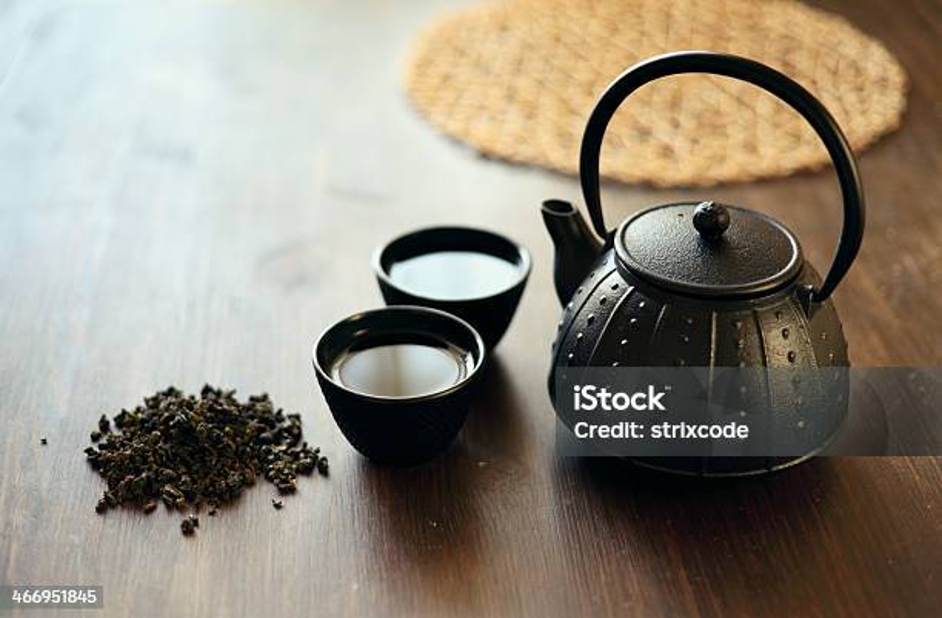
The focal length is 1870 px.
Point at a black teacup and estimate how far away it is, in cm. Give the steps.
Location: (456, 275)
Opposite edges: (373, 258), (522, 290)
Size in pixels = √((522 - 373)² + (290 - 258)²) = 152 px
Actual size ≈ 8.1 cm
Depth = focal length · actual size / size in pixels = 1870 · 8.1 / 152 = 99.7 cm
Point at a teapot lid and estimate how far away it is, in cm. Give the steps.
Location: (708, 250)
Opposite edges: (616, 241), (801, 258)
Size in pixels = √((801 - 616)² + (258 - 241)²) = 186 px
Actual size ≈ 8.5 cm
Depth = focal length · actual size / size in pixels = 1870 · 8.5 / 186 = 85.5 cm
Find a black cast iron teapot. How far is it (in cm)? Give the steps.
Location: (704, 273)
Opposite edges: (602, 97), (811, 452)
Size in pixels = √((811 - 602)² + (452 - 97)²) = 412 px
Actual size ≈ 18.7 cm
Depth = focal length · actual size / size in pixels = 1870 · 18.7 / 412 = 84.9 cm
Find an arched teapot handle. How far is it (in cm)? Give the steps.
Location: (764, 82)
Opposite edges: (604, 94), (862, 190)
Size in pixels = √((862 - 604)² + (190 - 94)²) = 275 px
Actual size ≈ 12.2 cm
Depth = focal length · actual size / size in pixels = 1870 · 12.2 / 275 = 83.0 cm
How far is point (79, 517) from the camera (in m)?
0.855
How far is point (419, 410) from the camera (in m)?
0.855
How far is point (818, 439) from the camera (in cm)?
86.4
